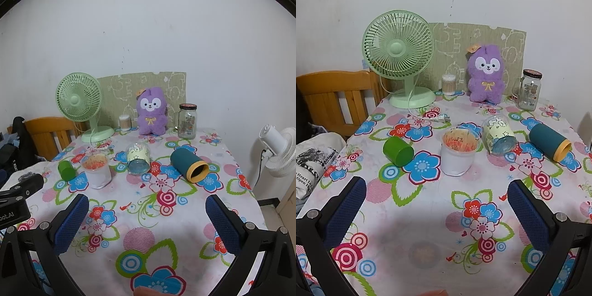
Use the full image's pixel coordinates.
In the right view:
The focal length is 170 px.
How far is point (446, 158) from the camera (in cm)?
30.0
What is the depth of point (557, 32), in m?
0.490
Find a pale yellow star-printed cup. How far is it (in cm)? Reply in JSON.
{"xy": [497, 137], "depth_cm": 34.2}
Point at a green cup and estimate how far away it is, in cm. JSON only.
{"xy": [397, 151], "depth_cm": 32.7}
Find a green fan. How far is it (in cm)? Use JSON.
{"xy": [398, 53], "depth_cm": 43.1}
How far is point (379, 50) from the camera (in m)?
0.433
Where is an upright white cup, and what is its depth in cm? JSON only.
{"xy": [457, 155], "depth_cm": 28.8}
